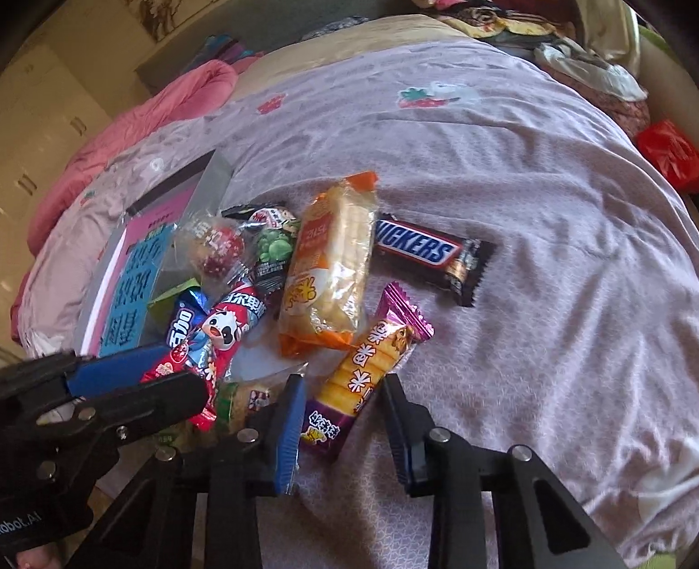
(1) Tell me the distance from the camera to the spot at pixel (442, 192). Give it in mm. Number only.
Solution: 165
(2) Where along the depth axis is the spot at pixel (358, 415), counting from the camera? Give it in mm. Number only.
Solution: 109
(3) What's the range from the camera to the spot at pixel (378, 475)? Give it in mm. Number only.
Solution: 98
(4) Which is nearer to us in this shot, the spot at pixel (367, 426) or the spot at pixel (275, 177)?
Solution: spot at pixel (367, 426)
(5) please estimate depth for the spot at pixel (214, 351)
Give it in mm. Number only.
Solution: 128
